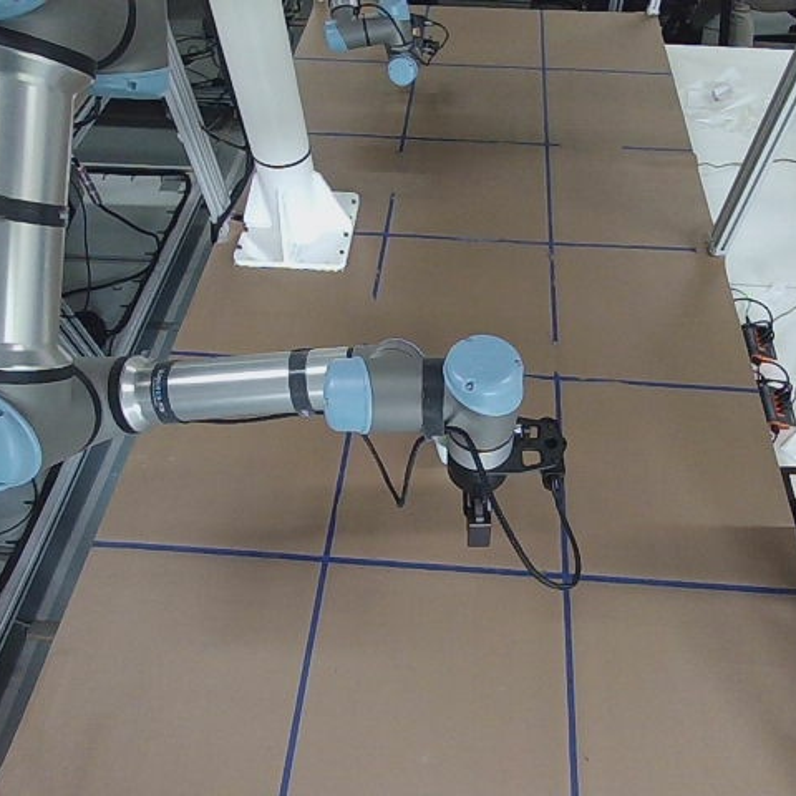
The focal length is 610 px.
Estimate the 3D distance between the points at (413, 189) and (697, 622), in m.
1.171
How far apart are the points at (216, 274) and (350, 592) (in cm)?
80.8
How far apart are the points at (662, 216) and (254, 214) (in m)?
0.995
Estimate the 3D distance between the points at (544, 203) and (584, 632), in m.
1.039
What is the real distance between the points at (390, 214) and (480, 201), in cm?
23.6
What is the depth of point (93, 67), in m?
0.574
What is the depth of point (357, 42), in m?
1.580
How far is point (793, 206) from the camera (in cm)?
170.5
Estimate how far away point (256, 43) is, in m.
1.070
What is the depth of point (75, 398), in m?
0.655
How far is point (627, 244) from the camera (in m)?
1.458
